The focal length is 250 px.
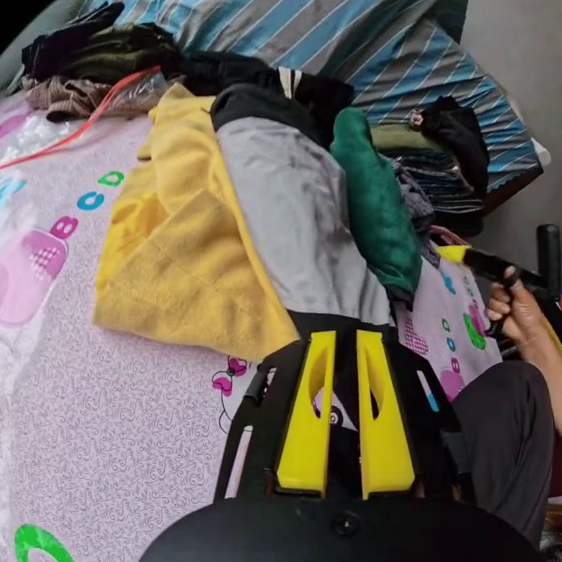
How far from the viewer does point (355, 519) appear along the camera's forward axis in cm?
3.6

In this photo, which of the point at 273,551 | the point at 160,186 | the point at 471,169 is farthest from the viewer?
the point at 471,169

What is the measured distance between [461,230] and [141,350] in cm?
100.1

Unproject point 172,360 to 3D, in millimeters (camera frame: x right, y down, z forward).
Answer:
(-113, 74, 235)

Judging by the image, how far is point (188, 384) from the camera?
228mm

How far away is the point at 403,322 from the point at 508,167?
106.1 cm

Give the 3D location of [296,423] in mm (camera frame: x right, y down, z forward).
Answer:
(4, 45, 70)

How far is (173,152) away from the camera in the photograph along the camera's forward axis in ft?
1.100

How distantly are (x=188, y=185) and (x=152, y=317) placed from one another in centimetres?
17.5

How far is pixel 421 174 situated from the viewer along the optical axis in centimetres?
69.3

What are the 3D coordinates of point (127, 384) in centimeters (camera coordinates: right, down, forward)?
(-15.3, 8.8, 20.6)

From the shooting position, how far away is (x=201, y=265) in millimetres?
247

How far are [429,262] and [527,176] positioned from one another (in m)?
0.861

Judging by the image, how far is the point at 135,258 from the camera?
22.5 cm

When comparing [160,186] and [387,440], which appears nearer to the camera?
[387,440]

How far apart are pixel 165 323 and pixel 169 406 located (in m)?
0.077

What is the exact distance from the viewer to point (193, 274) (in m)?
0.240

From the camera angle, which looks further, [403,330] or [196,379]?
[403,330]

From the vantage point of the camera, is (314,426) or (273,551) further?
(314,426)

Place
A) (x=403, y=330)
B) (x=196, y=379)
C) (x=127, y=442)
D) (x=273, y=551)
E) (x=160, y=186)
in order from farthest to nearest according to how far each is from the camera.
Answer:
1. (x=403, y=330)
2. (x=160, y=186)
3. (x=196, y=379)
4. (x=127, y=442)
5. (x=273, y=551)

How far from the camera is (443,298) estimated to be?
606mm

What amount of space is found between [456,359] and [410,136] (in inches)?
27.24

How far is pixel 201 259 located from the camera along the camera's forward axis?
248mm
